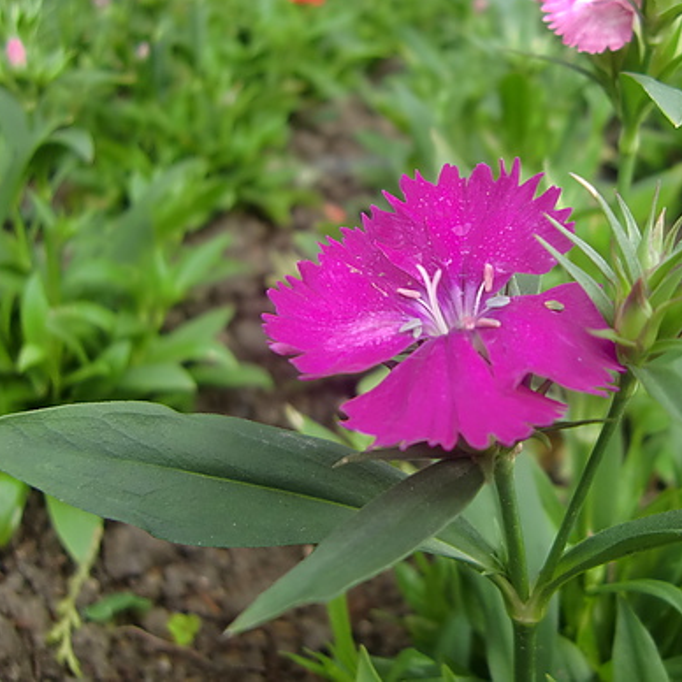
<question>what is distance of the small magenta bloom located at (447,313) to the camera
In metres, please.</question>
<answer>0.113 metres.</answer>
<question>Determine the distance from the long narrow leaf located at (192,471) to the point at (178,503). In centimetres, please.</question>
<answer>0.4 centimetres.</answer>
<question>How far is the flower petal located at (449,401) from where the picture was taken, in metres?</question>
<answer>0.102 metres.</answer>
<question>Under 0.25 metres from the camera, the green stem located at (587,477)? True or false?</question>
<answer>True.</answer>
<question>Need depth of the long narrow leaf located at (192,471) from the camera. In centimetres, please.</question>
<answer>11.6 centimetres.</answer>
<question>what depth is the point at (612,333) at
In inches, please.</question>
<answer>4.1 inches.</answer>
